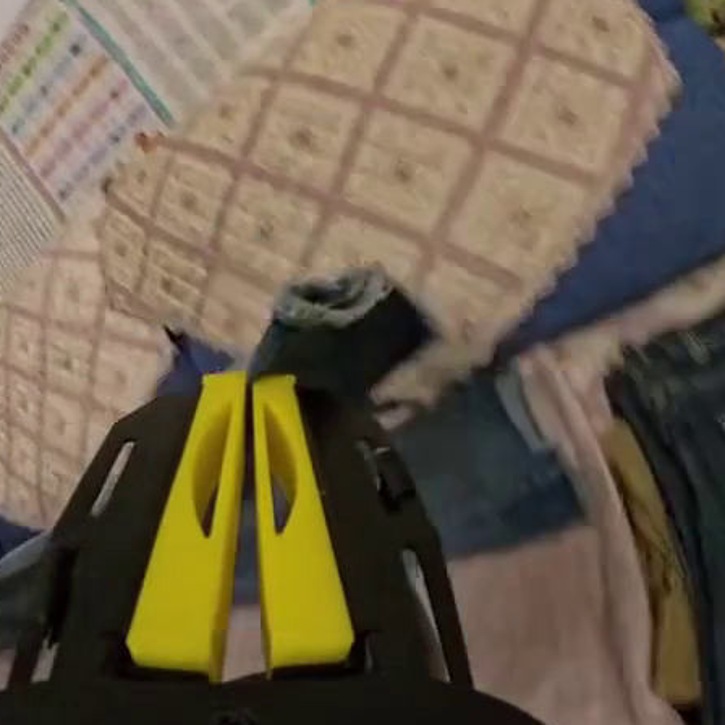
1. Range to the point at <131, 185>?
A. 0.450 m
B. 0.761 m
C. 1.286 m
B. 0.761 m
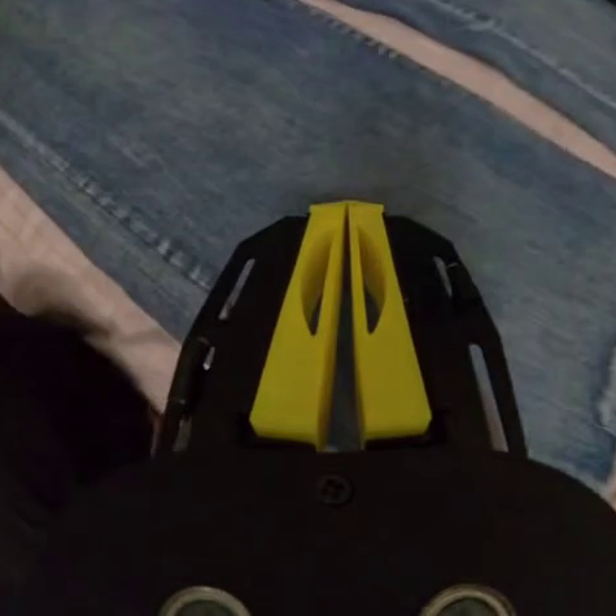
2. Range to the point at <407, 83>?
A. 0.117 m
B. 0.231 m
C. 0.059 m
B. 0.231 m
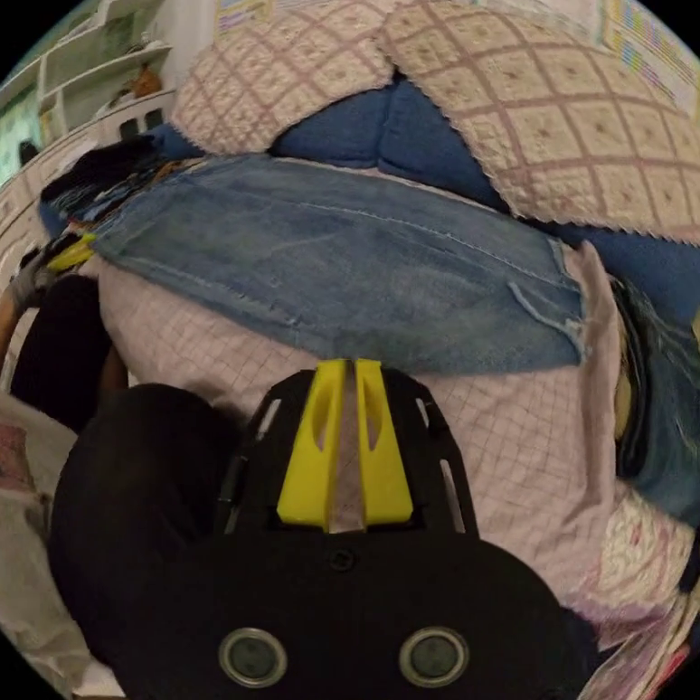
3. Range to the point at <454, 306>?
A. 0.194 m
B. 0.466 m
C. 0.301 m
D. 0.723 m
C. 0.301 m
